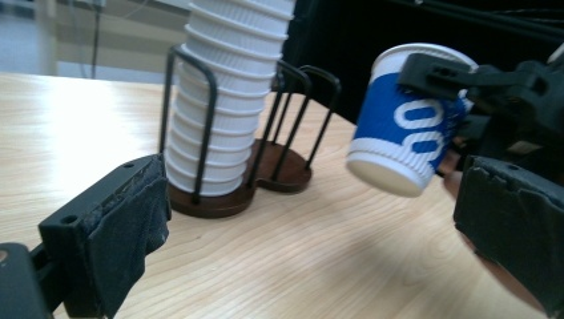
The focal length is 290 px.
camera depth of point x=424, y=282 - 10.9 inches
line length point x=415, y=124 to point x=491, y=39 - 40.9 inches
Euclidean distance point x=194, y=154 to point x=224, y=141 - 1.1 inches
farther from lens, point x=491, y=39 or point x=415, y=124 - point x=491, y=39
depth to point x=19, y=89 - 13.3 inches
point x=194, y=154 depth from viewpoint - 9.6 inches
point x=224, y=141 observed depth - 9.4 inches
point x=158, y=63 to point x=19, y=89 dist - 50.6 inches
